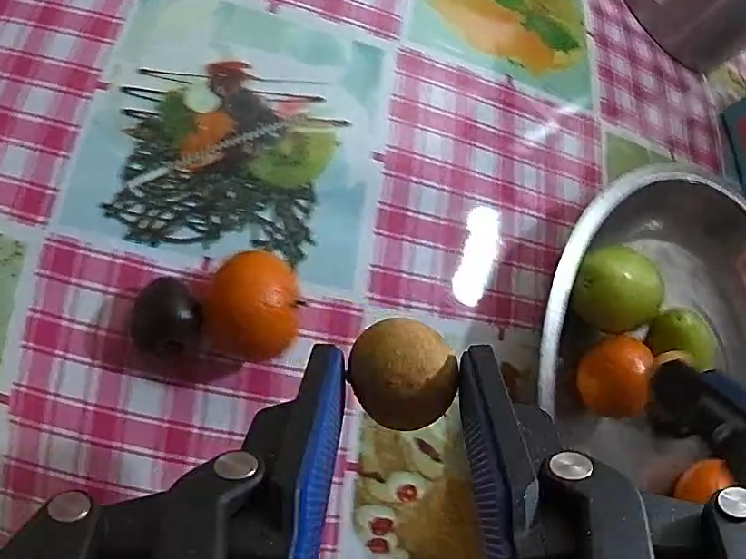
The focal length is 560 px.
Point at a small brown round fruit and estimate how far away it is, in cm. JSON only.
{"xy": [403, 367], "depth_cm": 11.6}
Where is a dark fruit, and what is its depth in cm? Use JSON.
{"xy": [166, 321], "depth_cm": 16.2}
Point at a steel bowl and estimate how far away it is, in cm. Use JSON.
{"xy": [715, 252], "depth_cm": 29.4}
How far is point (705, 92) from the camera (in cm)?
36.2
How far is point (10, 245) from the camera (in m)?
0.164
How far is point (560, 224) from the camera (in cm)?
26.1
